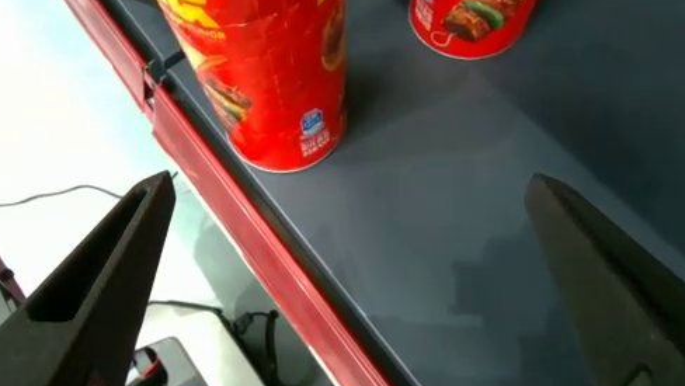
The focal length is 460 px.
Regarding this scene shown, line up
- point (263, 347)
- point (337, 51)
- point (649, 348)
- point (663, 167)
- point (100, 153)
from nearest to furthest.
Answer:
point (649, 348) < point (337, 51) < point (663, 167) < point (263, 347) < point (100, 153)

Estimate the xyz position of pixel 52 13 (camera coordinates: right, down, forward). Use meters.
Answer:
(-0.922, -0.572, 1.423)

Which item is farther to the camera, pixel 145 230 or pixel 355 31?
pixel 355 31

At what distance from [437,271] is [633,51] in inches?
6.72

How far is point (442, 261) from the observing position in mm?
224

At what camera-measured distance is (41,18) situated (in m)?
1.419

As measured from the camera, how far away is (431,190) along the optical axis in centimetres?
23.8

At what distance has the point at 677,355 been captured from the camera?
0.244 feet

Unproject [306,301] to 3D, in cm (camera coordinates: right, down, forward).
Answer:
(-1.8, 5.3, 22.3)

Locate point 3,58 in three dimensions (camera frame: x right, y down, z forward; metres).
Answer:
(-1.055, -0.420, 1.380)

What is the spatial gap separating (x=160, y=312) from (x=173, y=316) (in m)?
0.033

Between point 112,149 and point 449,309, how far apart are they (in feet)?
4.242

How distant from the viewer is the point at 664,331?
0.078 m

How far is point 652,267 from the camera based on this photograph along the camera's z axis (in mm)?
91

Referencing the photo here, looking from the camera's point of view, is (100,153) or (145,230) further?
(100,153)

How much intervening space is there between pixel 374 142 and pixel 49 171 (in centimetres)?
133.2

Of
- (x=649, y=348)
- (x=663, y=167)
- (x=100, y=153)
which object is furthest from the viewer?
(x=100, y=153)

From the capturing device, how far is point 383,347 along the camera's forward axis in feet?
0.693

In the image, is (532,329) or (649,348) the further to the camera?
(532,329)

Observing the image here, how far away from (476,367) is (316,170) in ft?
0.394

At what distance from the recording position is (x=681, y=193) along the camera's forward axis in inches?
9.35

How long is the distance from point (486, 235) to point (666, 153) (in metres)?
0.104

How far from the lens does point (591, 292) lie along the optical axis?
0.098 m
